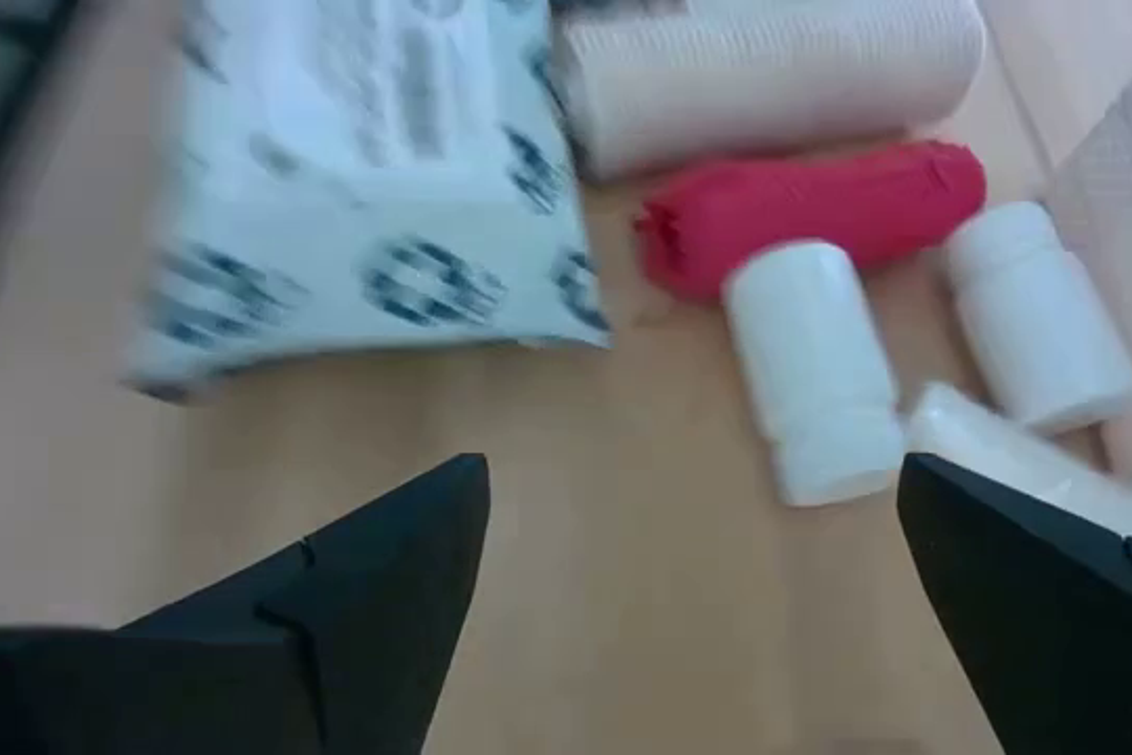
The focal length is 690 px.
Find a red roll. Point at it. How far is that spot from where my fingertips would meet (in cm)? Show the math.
Where the fingertips would meet: pixel (716, 496), depth: about 10.9 cm
Red roll: pixel (808, 210), depth: about 19.9 cm
Forward = object depth - fingertip depth = 19.9 - 10.9 = 9.0 cm
Right of the fingertips: about 3.5 cm
Down from the fingertips: about -6.8 cm
Total distance = sqrt(forward^2 + right^2 + down^2) = sqrt(9.0^2 + 3.5^2 + (-6.8)^2) = 11.8 cm
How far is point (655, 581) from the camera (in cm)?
18.3
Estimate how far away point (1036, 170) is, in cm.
26.9
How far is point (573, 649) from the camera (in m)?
0.174
